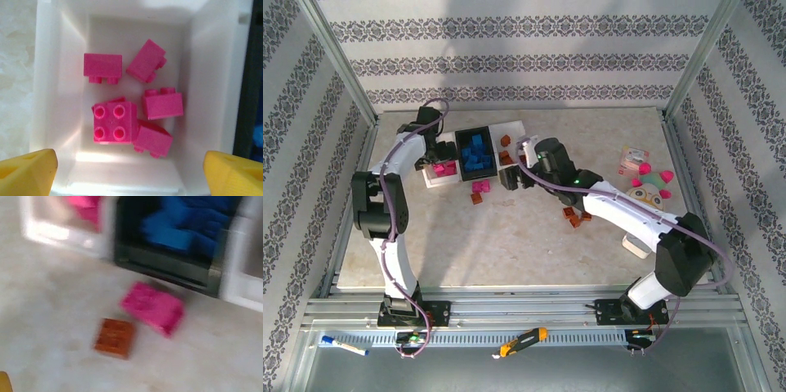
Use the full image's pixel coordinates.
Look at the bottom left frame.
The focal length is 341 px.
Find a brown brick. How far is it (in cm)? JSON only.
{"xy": [113, 337], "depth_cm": 31.4}
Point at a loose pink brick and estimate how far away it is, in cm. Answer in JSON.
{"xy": [153, 305], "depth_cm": 31.7}
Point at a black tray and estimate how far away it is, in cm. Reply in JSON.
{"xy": [156, 266], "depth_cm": 32.4}
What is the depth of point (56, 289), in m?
0.38
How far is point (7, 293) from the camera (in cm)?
39.4
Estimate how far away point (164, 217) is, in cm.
35.0
